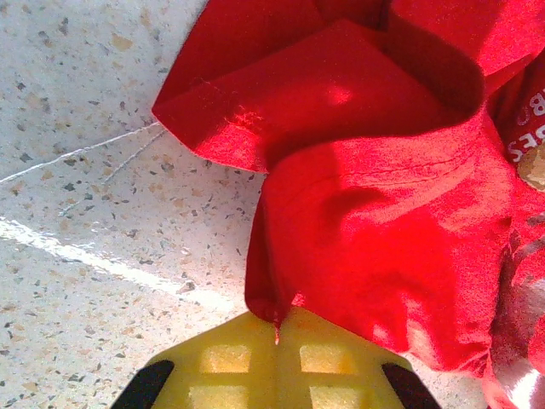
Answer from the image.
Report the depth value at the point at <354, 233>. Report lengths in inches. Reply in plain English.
About 5.2 inches from the camera.

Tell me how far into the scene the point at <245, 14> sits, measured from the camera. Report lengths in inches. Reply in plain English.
I'd say 4.0 inches.

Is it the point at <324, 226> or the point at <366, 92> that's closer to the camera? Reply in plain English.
The point at <366, 92>, by the look of it.

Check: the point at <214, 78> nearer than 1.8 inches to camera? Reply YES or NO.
NO

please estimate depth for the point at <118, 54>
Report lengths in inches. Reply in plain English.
Looks like 3.8 inches.

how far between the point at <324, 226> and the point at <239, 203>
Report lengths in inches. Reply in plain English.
~1.4 inches

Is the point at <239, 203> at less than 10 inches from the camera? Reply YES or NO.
YES

